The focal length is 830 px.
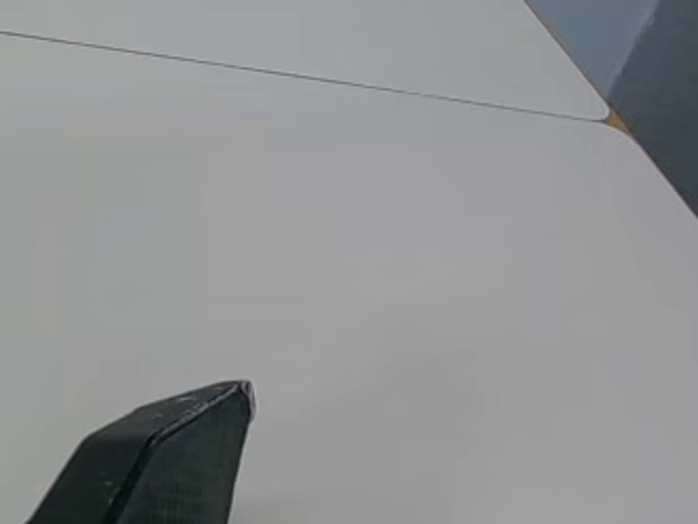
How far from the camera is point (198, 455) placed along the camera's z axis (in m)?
0.085

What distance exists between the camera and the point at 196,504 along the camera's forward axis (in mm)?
84

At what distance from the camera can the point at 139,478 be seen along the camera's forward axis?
7.2 cm

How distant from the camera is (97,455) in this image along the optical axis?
7.5 cm
